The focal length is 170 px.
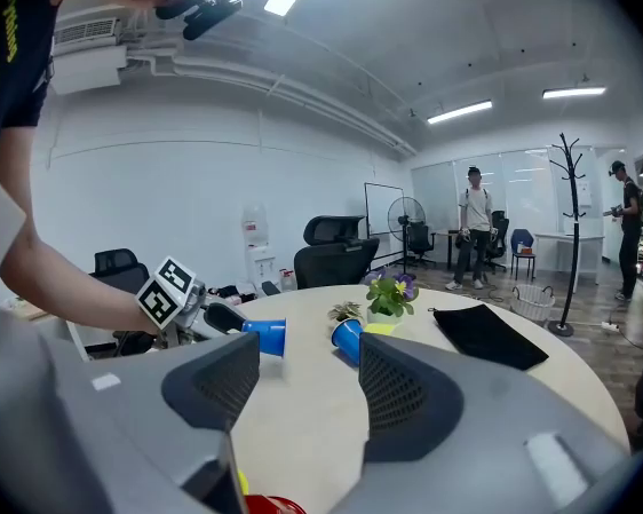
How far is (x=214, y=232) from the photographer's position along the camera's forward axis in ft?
5.463

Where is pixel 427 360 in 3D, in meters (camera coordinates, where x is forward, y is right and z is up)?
(0.064, 0.047, -0.046)

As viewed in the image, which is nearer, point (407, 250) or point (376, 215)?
point (376, 215)

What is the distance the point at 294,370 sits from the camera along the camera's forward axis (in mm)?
300

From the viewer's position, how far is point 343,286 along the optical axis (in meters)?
0.755

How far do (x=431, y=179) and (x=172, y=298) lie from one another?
5.031 metres

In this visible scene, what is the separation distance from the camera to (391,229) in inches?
126.67

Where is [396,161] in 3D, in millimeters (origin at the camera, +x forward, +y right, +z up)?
(4137, 2072, 2563)

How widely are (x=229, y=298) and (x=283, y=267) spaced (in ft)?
3.380

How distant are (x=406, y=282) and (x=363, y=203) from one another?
10.266 ft

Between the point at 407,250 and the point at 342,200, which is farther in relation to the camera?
the point at 407,250

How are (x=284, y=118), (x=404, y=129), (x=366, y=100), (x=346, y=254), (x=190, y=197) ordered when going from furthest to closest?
(x=404, y=129), (x=366, y=100), (x=284, y=118), (x=190, y=197), (x=346, y=254)

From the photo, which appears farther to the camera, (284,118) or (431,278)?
(431,278)

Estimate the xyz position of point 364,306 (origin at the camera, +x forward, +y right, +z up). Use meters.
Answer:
(0.556, 0.143, -0.163)

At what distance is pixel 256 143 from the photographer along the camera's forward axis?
1875 mm

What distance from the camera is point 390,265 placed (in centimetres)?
387.7

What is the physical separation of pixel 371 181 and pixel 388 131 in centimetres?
108.0

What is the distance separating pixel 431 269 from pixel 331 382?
3847 millimetres

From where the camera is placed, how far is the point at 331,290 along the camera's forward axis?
733mm

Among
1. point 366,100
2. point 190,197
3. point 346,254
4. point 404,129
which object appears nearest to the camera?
point 346,254

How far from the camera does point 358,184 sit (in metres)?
3.127

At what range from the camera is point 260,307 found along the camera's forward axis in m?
0.597

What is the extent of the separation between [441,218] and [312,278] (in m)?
4.277
